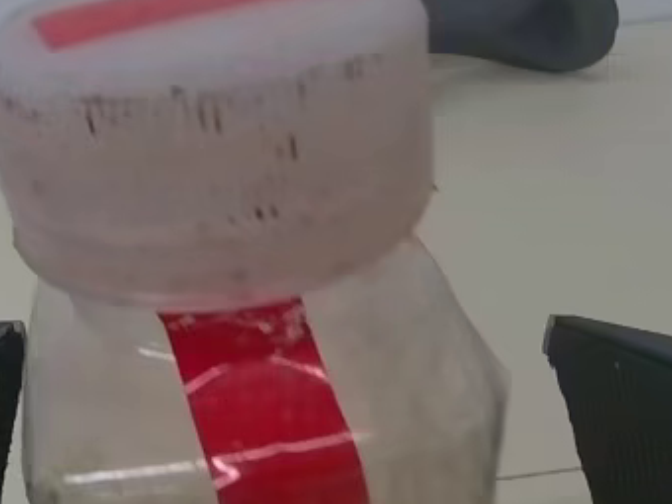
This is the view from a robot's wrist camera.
Input: How far does the camera sit from point x=649, y=348?
Output: Approximately 8.6 cm.
Input: In three-dimensional space, how far apart are point x=14, y=368 and point x=623, y=451?
Output: Straight line: 6.9 cm.
Input: What is the distance between the camera and point x=14, y=368?
Output: It's roughly 8.7 cm from the lens.
Input: So how far away from us is point x=570, y=68 in this picture?
Output: 48.0 cm from the camera.
Input: what is distance of point x=605, y=360 to the camera
Output: About 9.2 cm.
Input: Determine whether point x=623, y=451 is positioned at a distance of less than 5 cm from the camera.
Output: No
